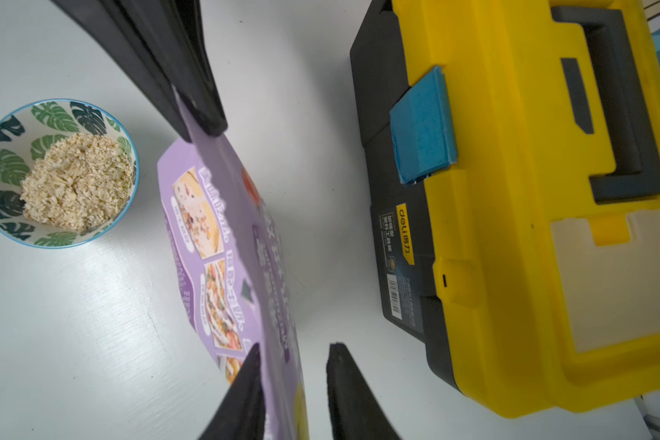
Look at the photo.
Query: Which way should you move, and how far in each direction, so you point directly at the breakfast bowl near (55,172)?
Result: left by 8.6in, up by 0.7in
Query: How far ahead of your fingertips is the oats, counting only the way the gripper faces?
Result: approximately 6.0in
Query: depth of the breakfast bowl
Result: approximately 8.8in
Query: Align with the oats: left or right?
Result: left
